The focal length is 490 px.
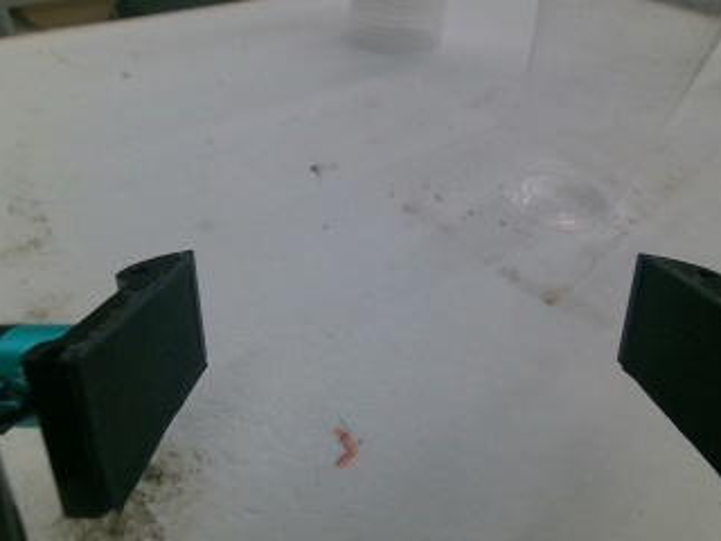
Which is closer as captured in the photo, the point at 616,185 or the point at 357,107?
the point at 616,185

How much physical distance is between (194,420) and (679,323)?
0.383 ft

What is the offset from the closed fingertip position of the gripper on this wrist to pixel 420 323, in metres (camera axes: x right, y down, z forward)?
(0.009, 0.010, 0.052)

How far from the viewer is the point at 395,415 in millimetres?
138

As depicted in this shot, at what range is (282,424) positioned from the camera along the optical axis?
13.4cm

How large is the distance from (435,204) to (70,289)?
14.6cm

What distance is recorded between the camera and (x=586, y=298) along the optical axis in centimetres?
17.9

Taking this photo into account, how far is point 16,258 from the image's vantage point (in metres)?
0.176

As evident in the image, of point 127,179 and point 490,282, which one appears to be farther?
point 127,179

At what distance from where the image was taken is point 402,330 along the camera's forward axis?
162 mm

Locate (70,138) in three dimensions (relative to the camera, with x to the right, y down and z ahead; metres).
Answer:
(-0.142, -0.065, 0.241)

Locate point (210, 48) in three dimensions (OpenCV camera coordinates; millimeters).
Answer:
(-107, -158, 348)

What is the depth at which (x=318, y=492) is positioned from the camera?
12.1 centimetres

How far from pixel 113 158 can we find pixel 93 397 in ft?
0.648

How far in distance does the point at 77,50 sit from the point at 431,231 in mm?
284

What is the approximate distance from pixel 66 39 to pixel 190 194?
0.228m

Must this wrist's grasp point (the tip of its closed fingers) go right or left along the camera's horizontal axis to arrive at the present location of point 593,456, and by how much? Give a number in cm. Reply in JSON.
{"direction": "right", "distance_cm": 5.3}

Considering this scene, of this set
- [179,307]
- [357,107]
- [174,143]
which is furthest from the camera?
[357,107]

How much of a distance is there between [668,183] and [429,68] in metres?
0.177

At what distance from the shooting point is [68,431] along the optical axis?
0.062 metres

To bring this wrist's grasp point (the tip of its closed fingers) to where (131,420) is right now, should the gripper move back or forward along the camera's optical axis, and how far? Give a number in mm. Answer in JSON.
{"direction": "back", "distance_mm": 42}

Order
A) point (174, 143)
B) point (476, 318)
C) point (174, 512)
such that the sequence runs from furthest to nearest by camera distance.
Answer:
point (174, 143) → point (476, 318) → point (174, 512)

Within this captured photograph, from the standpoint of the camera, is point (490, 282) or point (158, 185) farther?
point (158, 185)

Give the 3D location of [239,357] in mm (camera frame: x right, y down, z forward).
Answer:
(-37, 27, 150)

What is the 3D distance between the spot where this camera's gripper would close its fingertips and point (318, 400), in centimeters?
4.6

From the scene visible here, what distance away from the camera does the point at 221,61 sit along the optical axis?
0.330 m

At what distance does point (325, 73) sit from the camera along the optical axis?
1.070 ft
